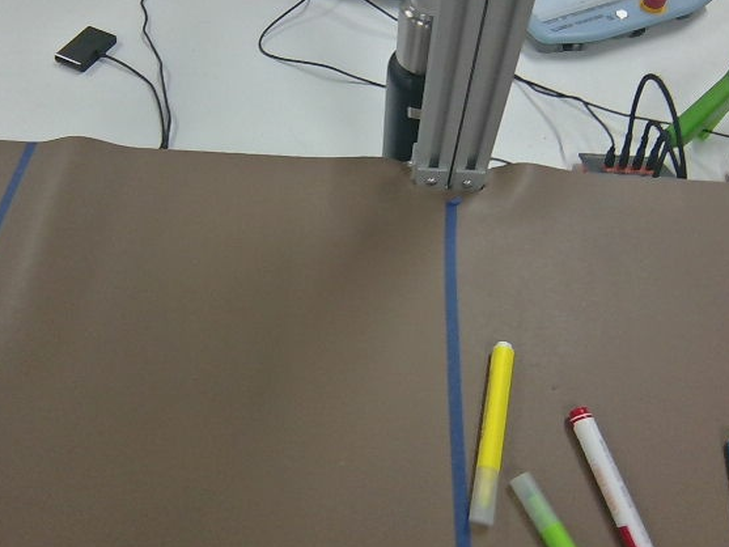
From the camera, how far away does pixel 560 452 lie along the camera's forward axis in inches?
17.79

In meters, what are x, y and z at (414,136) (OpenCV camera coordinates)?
(0.046, -0.126, 0.560)

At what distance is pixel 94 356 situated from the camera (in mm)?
477

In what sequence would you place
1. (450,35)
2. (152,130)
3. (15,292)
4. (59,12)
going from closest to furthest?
(450,35)
(15,292)
(152,130)
(59,12)

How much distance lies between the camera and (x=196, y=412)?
18.08 inches

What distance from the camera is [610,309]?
1.645 ft

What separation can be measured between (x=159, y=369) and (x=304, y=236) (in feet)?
0.534

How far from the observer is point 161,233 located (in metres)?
0.527

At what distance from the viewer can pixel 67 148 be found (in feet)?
1.863

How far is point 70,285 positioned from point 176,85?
348mm

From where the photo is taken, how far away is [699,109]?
0.666m

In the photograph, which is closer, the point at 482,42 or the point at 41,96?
the point at 482,42

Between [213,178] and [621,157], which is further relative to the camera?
[621,157]

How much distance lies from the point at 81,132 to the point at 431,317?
493mm

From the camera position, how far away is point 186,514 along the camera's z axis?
0.428 metres

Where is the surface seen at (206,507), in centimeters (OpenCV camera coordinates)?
(-11.2, 16.5, 43.0)

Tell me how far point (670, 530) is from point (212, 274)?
15.45 inches

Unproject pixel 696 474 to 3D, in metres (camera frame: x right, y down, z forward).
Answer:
(0.239, 0.144, 0.445)

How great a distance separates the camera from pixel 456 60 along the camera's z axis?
466 mm

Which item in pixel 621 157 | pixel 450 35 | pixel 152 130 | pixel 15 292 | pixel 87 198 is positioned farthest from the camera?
pixel 152 130

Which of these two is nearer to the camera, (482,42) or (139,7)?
(482,42)

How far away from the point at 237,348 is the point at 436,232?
0.196 metres

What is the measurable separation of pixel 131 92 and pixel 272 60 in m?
0.181
